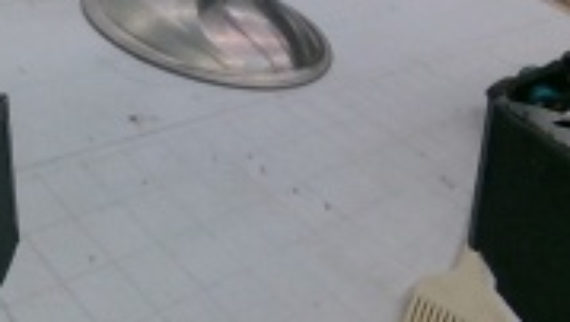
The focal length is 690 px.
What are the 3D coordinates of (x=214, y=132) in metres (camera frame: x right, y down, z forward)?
(-0.032, -0.013, 0.308)

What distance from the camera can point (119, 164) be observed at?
0.872ft

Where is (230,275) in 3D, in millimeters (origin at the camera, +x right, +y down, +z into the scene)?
(-19, 38, 237)

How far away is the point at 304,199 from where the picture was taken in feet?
0.94

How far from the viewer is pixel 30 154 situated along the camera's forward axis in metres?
0.25

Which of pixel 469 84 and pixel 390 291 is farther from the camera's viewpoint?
pixel 469 84

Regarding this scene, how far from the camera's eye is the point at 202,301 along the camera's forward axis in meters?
0.22

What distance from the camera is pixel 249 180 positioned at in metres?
0.29

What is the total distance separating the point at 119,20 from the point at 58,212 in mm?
155

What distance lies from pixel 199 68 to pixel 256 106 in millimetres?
36

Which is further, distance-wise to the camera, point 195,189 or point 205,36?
point 205,36

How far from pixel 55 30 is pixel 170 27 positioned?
0.201ft

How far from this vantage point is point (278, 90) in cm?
35.9

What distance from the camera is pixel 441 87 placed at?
42.4cm

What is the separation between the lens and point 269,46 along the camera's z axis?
1.256ft

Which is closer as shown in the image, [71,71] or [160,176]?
[160,176]

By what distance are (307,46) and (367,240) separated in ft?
0.52

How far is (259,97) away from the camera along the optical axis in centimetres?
34.6

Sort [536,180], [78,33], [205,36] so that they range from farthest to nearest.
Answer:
[205,36]
[78,33]
[536,180]

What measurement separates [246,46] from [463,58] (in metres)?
0.17

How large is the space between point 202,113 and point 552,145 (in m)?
0.24

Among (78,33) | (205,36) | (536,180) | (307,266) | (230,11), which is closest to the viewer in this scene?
(536,180)

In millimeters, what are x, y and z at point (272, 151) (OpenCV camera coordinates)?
(-7, -5, 309)
